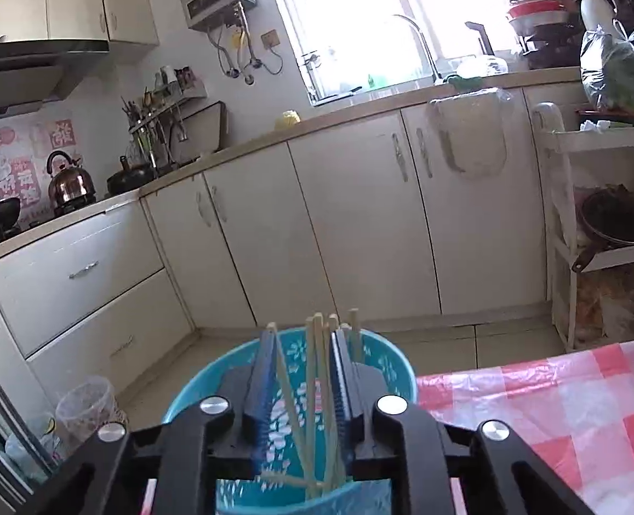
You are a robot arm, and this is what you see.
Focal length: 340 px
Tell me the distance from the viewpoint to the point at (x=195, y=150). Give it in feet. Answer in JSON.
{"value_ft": 5.3}
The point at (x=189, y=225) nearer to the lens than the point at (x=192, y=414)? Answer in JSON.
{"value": false}
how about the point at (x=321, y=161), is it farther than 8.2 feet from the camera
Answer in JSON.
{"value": false}
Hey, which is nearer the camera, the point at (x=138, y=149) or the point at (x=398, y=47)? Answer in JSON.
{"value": "point at (x=398, y=47)"}
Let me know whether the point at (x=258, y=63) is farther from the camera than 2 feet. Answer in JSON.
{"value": true}
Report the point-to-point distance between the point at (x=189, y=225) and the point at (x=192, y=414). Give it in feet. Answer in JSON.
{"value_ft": 4.3}
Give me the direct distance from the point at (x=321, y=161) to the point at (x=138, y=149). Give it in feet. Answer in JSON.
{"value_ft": 4.3}
